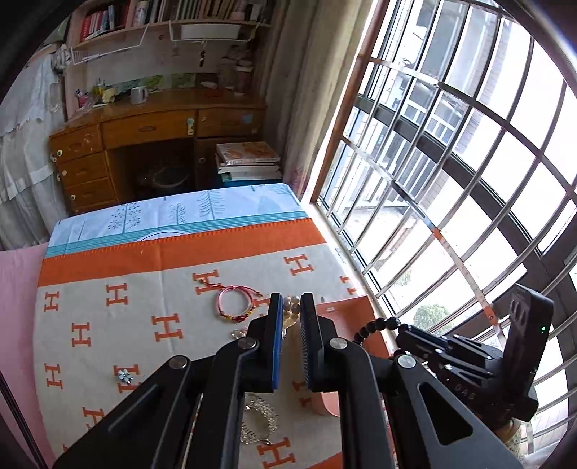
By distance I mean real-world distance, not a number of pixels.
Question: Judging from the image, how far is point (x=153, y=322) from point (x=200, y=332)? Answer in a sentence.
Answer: That's roughly 8.0 cm.

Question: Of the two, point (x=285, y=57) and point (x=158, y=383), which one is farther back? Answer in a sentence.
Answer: Point (x=285, y=57), it's more distant.

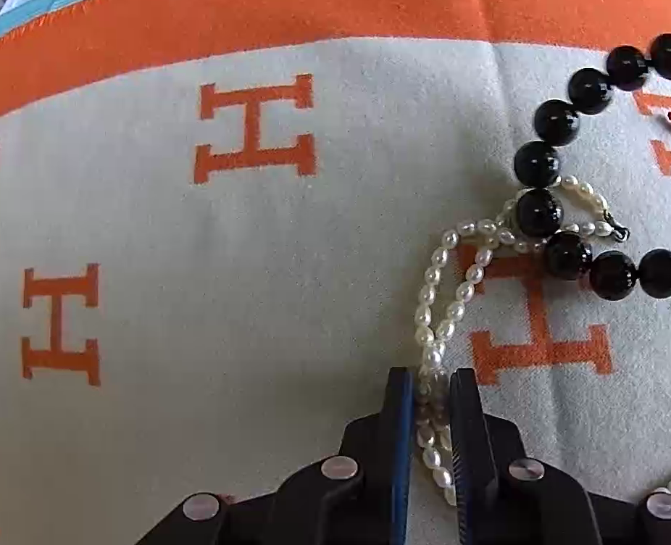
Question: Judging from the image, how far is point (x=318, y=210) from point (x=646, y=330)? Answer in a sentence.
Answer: That's roughly 11.1 cm.

